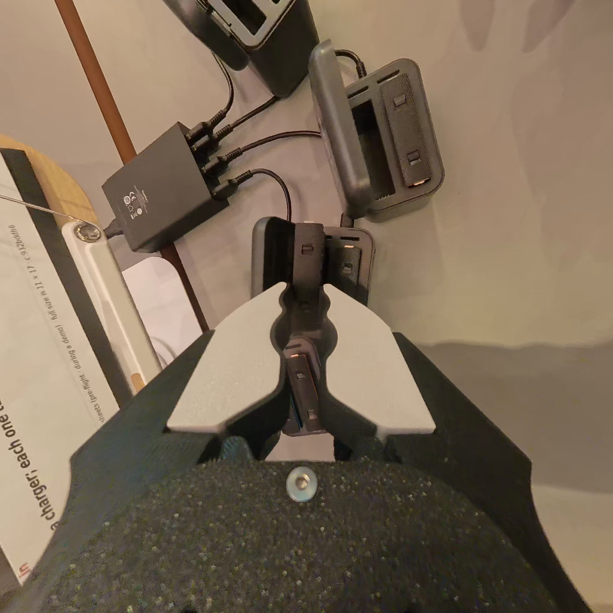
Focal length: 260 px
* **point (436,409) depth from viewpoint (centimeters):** 6.8
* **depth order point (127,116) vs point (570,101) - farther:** point (127,116)
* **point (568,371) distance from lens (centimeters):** 18.5
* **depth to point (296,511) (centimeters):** 4.5
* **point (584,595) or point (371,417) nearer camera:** point (371,417)
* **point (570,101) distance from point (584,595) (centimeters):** 36.5
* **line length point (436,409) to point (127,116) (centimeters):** 34.8
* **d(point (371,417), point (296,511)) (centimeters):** 2.8
